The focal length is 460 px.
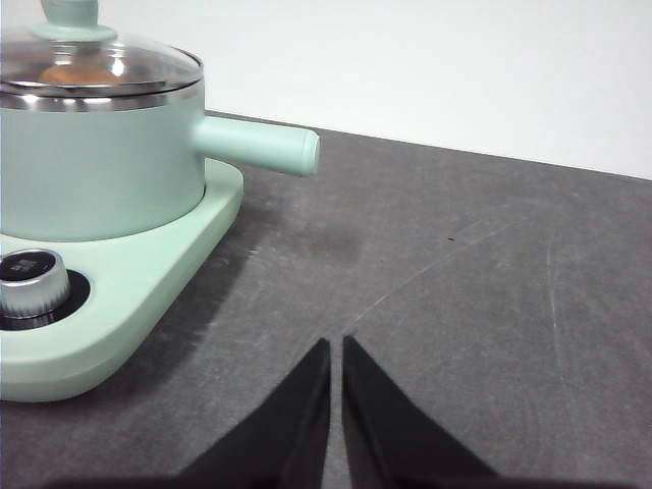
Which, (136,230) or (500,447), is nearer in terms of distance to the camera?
(500,447)

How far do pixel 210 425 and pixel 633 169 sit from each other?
2.297 feet

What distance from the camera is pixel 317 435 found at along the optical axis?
94mm

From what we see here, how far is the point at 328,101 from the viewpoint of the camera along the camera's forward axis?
0.701 metres

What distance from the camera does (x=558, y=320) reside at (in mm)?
364

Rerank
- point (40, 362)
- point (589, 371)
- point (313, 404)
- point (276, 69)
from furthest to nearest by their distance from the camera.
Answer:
point (276, 69), point (589, 371), point (40, 362), point (313, 404)

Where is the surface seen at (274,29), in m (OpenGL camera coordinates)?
(-0.086, 0.308, -0.664)

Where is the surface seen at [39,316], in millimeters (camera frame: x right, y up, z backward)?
(-142, -35, -222)

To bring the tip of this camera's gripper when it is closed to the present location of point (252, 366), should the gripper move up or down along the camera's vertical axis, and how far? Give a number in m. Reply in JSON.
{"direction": "down", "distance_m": 0.047}

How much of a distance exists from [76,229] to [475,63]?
0.565 metres

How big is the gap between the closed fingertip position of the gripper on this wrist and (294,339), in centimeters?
19.3

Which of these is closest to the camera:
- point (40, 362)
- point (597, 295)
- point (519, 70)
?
point (40, 362)

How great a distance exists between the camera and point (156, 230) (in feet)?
0.993

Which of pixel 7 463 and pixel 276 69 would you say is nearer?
pixel 7 463

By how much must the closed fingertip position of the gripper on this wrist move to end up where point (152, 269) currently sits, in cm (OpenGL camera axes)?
(-10.7, 1.4, -14.5)

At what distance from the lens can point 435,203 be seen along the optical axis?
0.528 metres

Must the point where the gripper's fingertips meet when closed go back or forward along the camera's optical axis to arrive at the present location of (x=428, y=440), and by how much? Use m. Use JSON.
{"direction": "back", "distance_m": 0.049}

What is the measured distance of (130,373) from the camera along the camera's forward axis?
10.67 inches

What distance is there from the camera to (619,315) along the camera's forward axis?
379 mm

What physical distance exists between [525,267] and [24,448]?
39.4 centimetres

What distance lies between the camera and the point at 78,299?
0.236 meters

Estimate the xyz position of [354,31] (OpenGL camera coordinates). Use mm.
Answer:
(28, 299, -651)

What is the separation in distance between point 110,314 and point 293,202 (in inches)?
10.88

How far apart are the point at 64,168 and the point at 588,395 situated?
34.6 centimetres

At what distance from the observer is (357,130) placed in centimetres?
71.6

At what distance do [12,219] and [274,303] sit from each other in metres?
0.172

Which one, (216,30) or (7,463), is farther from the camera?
(216,30)
